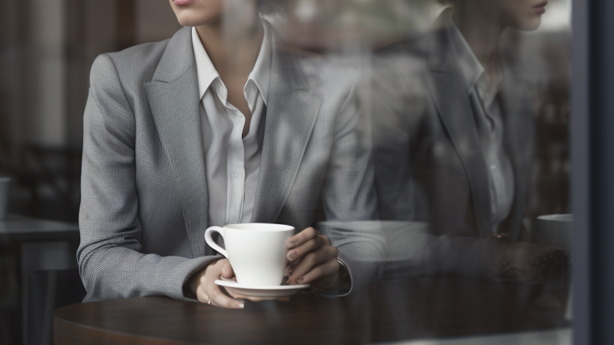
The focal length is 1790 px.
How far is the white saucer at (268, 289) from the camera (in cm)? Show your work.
Opposite edges: (215, 283), (310, 288)
True size: about 12.9 cm
Size in the image = sqrt((310 - 215)^2 + (288 - 283)^2) = 95 px
Depth = focal length * true size / size in the image = 1790 * 12.9 / 95 = 243.1 cm
